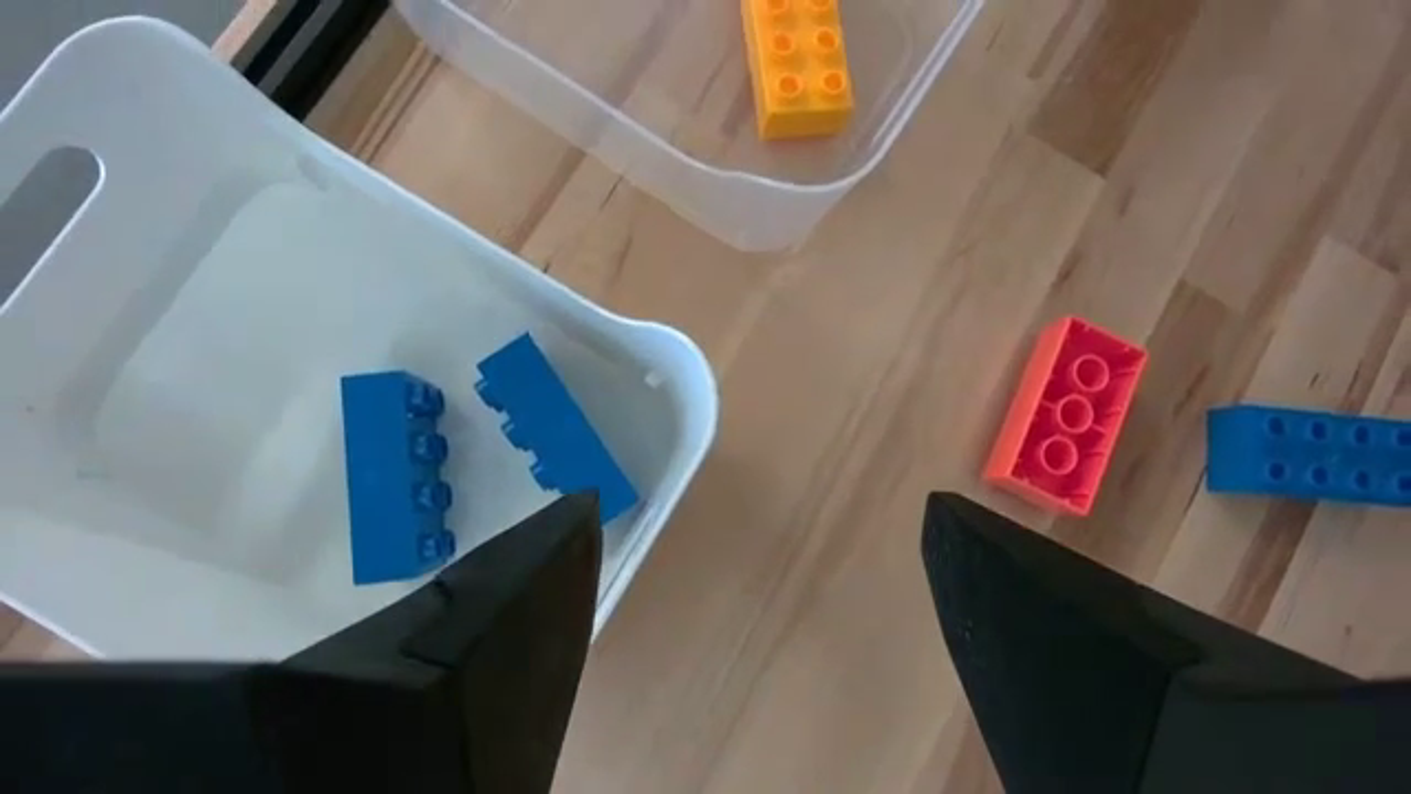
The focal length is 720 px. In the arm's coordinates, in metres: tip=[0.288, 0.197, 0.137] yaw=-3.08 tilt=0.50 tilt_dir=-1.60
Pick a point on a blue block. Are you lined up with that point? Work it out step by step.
Blue block: at (393, 404)
Going straight down, the gripper lands at: (720, 520)
Gap right in the image ≈ -0.103 m
Gap up in the image ≈ 0.035 m
Image right, in the arm's axes = (cos(yaw), sin(yaw)) = (cos(-3.08), sin(-3.08)) = (-0.998, -0.062)
Image up, in the arm's axes = (-sin(yaw), cos(yaw)) = (0.062, -0.998)
Move = gap right × image right + gap up × image up = -0.103 × (-0.998, -0.062) + 0.035 × (0.062, -0.998) = (0.105, -0.029) m
New position = tip + move = (0.288, 0.197) + (0.105, -0.029) = (0.393, 0.168) m
Length of the move = √(0.105² + (-0.029)²) = 0.109 m
Lined up (within 0.02 m)? 0.109 ≥ 0.02, so no
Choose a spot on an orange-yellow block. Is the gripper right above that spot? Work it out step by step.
Orange-yellow block: at (801, 76)
Going straight down, the gripper lands at: (720, 520)
Gap right in the image ≈ 0.029 m
Gap up in the image ≈ 0.157 m
Image right, in the arm's axes = (cos(yaw), sin(yaw)) = (cos(-3.08), sin(-3.08)) = (-0.998, -0.062)
Image up, in the arm's axes = (-sin(yaw), cos(yaw)) = (0.062, -0.998)
Move = gap right × image right + gap up × image up = 0.029 × (-0.998, -0.062) + 0.157 × (0.062, -0.998) = (-0.019, -0.158) m
New position = tip + move = (0.288, 0.197) + (-0.019, -0.158) = (0.269, 0.039) m
Length of the move = √((-0.019)² + (-0.158)²) = 0.159 m
Lined up (within 0.02 m)? 0.159 ≥ 0.02, so no
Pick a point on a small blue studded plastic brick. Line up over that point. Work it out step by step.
Small blue studded plastic brick: at (1286, 453)
Going straight down, the gripper lands at: (720, 520)
Gap right in the image ≈ 0.201 m
Gap up in the image ≈ 0.023 m
Image right, in the arm's axes = (cos(yaw), sin(yaw)) = (cos(-3.08), sin(-3.08)) = (-0.998, -0.062)
Image up, in the arm's axes = (-sin(yaw), cos(yaw)) = (0.062, -0.998)
Move = gap right × image right + gap up × image up = 0.201 × (-0.998, -0.062) + 0.023 × (0.062, -0.998) = (-0.199, -0.035) m
New position = tip + move = (0.288, 0.197) + (-0.199, -0.035) = (0.089, 0.162) m
Length of the move = √((-0.199)² + (-0.035)²) = 0.202 m
Lined up to begin with (within 0.02 m)? 0.202 ≥ 0.02, so no
